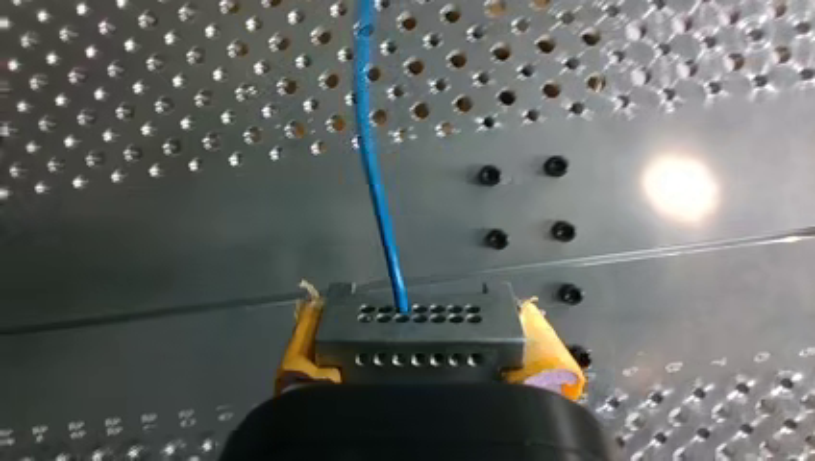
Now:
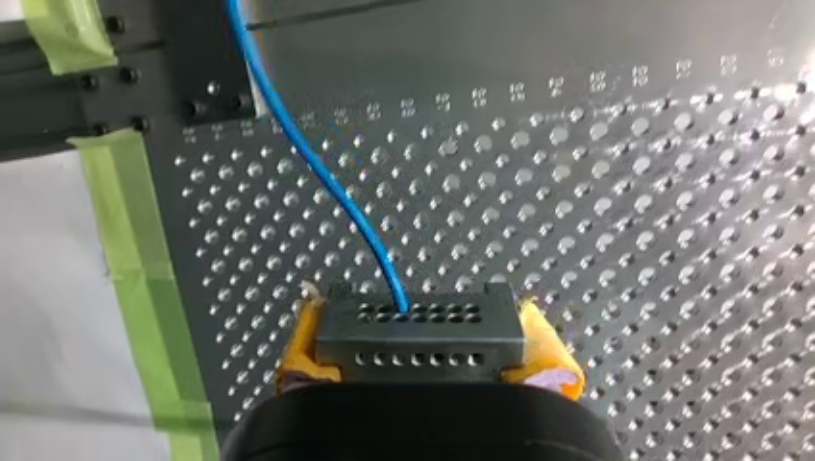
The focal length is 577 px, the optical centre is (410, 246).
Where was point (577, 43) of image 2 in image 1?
[49, 399]
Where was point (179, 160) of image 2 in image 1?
out of view
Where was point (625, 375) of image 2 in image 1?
out of view
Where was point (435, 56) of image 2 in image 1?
out of view
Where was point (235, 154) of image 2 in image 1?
out of view
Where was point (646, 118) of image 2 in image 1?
out of view
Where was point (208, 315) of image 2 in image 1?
out of view
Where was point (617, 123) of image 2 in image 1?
out of view
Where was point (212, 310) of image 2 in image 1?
out of view
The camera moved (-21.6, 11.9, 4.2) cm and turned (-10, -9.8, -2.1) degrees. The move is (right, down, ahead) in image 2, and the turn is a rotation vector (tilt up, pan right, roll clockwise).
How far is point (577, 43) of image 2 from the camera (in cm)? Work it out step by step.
Match in image 1: (49, 399)
Lens distortion: small
Corrected for the turn = (49, 399) rotated by (10, 9.8, 2.1) degrees = (179, 277)
Shift in x = 179 - 577 = -398 px
Pixels from centre = 179 - 410 = -231 px
Depth = (focal length * move right - pixels from centre * move ahead) / shift = (577 * (-21.6) - (-231) * 4.2) / (-398) = (-12463.2 - (-970.2)) / (-398) = -11493 / (-398) = 28.9 cm
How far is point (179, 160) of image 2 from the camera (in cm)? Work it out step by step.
Match in image 1: out of view, so can't triangulate
Depth ≈ 36.4 cm
